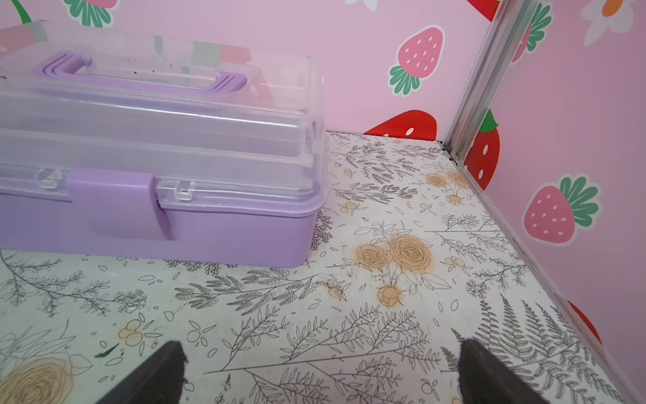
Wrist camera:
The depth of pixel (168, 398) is 0.087 m.
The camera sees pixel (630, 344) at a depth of 0.254 m.
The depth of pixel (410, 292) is 0.242 m.
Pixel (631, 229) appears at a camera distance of 0.256 m.
